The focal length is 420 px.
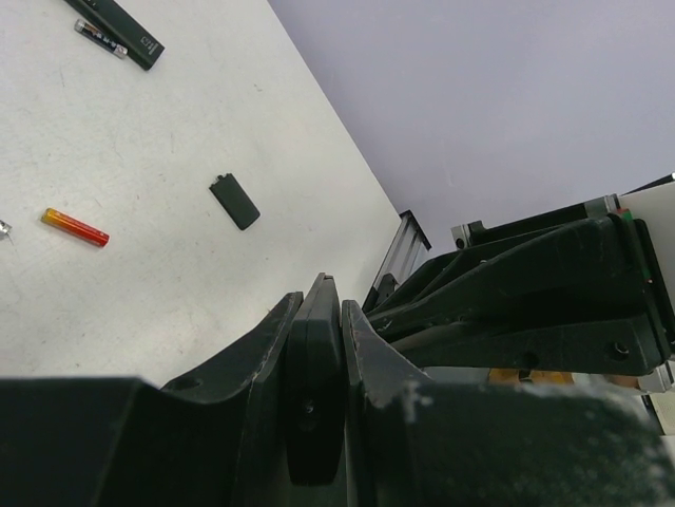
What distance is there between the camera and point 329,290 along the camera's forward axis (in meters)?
0.148

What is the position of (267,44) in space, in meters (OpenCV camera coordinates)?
(-0.102, -0.319, 0.617)

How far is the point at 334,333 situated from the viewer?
0.105m

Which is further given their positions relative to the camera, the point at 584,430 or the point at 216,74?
the point at 216,74

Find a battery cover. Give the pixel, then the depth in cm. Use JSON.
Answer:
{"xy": [234, 200], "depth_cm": 43.6}

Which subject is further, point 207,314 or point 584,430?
point 207,314

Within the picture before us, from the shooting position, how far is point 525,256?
167mm

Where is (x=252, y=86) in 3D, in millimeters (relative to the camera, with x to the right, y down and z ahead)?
(-110, -228, 548)

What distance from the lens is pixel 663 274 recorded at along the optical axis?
156 millimetres

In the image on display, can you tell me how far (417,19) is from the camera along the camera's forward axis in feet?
2.097

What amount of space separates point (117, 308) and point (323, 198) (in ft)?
1.130

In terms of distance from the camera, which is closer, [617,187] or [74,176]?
[74,176]

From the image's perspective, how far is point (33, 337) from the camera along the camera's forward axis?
0.839ft

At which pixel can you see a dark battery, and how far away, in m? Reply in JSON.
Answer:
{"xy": [101, 37], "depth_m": 0.368}

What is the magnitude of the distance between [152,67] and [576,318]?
17.13 inches

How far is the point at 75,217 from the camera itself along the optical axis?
0.991 ft

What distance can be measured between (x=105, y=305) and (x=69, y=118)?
0.505ft

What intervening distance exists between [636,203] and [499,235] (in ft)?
0.213

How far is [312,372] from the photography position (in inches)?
3.28
